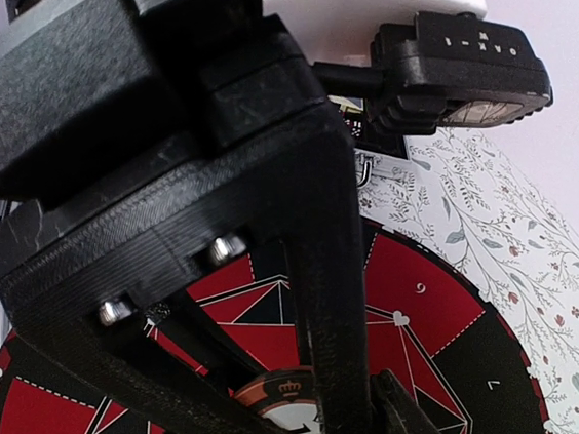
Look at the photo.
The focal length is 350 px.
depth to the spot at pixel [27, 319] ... 4.4 cm.
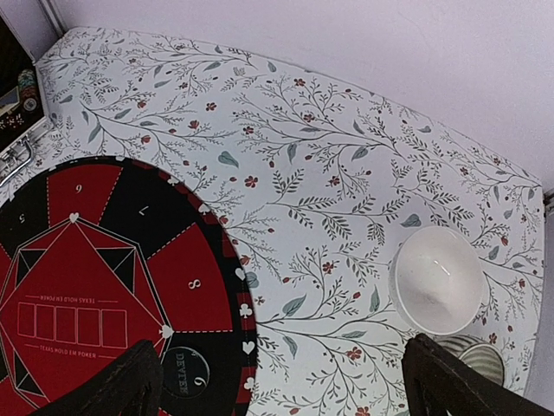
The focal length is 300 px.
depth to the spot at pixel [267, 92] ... 43.3 cm.
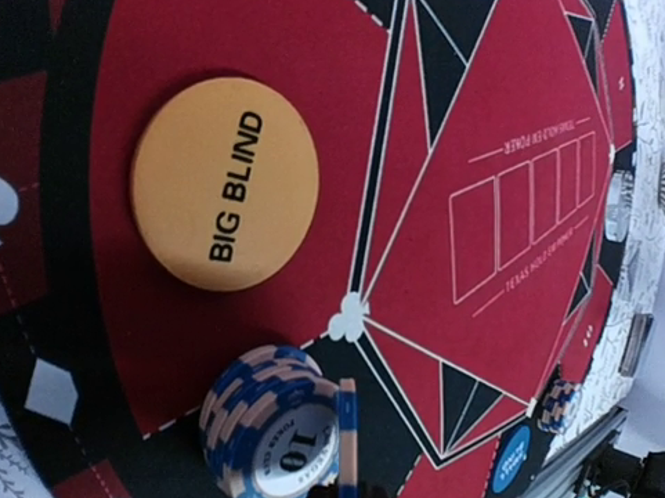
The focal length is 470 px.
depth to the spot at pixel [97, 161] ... 8.5 cm.
